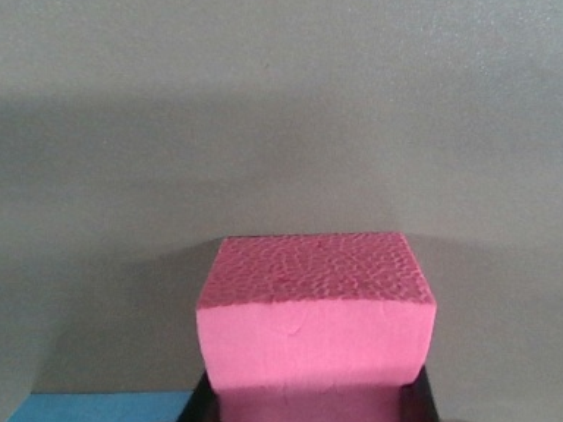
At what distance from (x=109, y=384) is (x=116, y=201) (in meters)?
0.07

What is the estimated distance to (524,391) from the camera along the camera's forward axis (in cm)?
20.1

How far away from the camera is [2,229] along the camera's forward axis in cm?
20.0

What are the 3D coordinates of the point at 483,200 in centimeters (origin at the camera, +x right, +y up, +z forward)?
(6.8, 0.4, 18.4)

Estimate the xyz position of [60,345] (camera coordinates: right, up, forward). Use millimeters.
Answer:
(-76, -47, 210)

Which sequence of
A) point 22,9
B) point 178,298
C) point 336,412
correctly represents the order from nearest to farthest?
point 336,412 → point 22,9 → point 178,298

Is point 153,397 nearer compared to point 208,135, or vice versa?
point 208,135

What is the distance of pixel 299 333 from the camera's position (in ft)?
0.45

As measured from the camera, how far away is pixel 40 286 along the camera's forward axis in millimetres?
205

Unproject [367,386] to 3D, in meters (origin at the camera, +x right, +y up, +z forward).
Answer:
(0.021, -0.043, 0.141)

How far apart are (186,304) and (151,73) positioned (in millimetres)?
78

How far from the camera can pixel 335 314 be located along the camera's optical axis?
13.5 centimetres

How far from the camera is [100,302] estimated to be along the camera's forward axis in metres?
0.20

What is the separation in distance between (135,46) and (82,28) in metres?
0.02

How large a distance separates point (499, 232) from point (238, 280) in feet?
0.30

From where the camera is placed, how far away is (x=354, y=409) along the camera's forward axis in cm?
14.2

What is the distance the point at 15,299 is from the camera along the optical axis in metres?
0.21

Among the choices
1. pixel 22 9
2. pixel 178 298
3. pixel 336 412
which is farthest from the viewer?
pixel 178 298

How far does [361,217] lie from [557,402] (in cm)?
10.3

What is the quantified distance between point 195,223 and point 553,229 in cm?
12.1

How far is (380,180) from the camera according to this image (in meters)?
0.18

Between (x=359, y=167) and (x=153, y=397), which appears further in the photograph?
(x=153, y=397)

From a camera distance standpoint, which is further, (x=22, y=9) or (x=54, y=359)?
(x=54, y=359)
